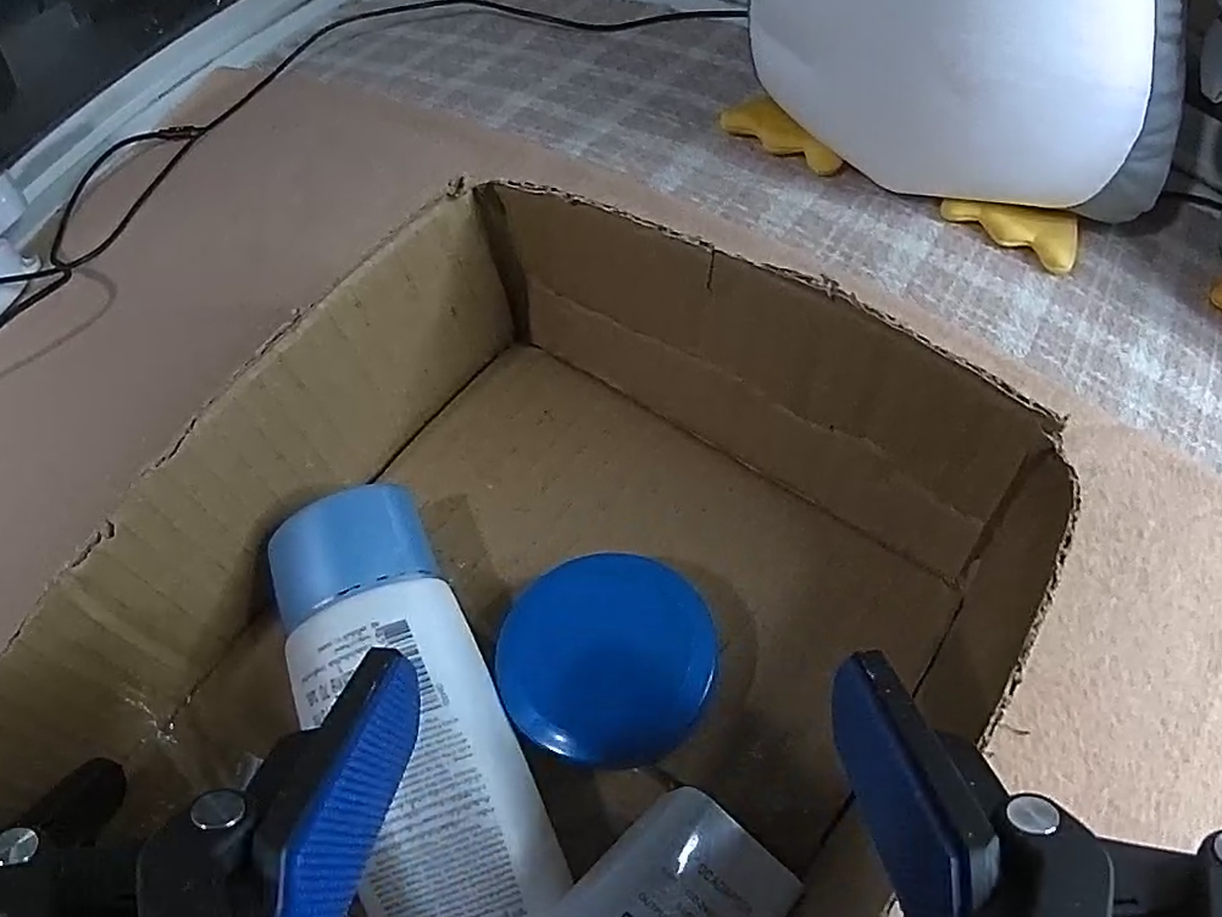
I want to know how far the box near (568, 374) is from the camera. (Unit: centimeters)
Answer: 22.6 cm
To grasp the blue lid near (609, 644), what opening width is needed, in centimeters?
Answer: 4.9 cm
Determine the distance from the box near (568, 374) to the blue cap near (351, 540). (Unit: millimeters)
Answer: 86 mm
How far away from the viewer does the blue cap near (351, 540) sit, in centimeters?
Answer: 17.1 cm
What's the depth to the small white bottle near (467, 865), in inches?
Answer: 5.3 in
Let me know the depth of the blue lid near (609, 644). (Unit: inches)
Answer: 6.4 in
